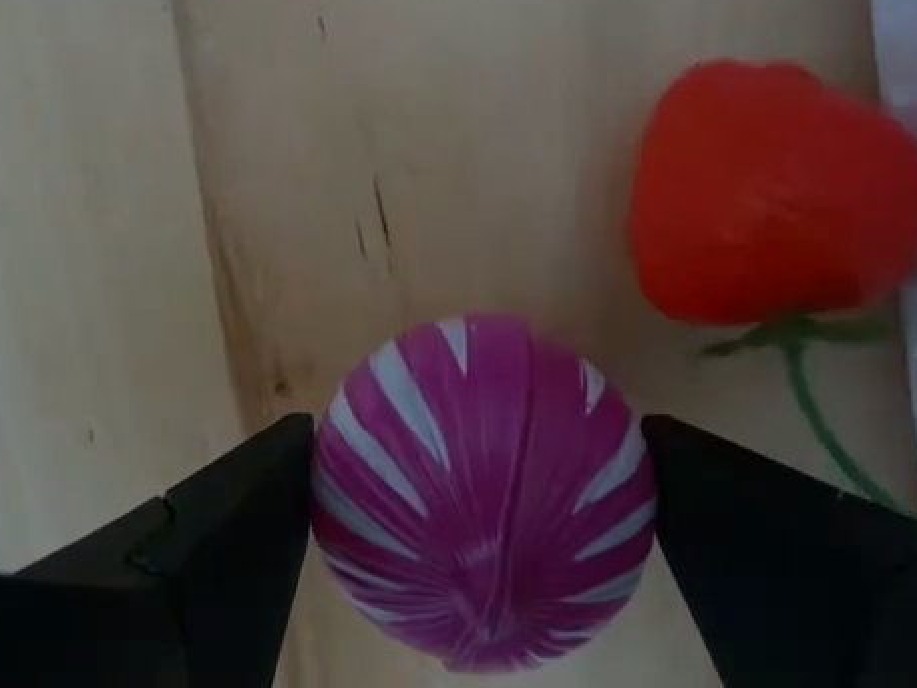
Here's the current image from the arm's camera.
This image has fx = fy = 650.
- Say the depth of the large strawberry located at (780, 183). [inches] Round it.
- 3 inches.
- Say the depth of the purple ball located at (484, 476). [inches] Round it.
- 3 inches.
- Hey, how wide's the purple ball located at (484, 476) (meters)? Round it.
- It's about 0.05 meters across.
